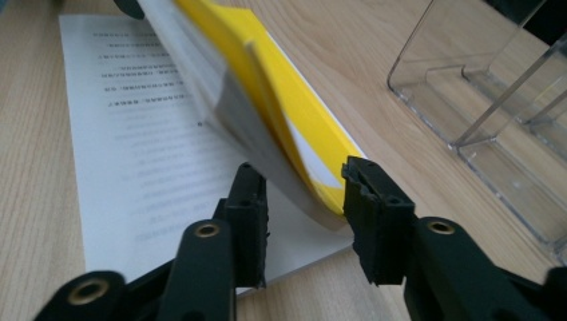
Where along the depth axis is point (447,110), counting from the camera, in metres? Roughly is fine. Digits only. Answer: 0.24
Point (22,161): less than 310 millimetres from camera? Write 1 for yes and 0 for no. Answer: 1
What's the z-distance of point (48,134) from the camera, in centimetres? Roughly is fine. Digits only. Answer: 15
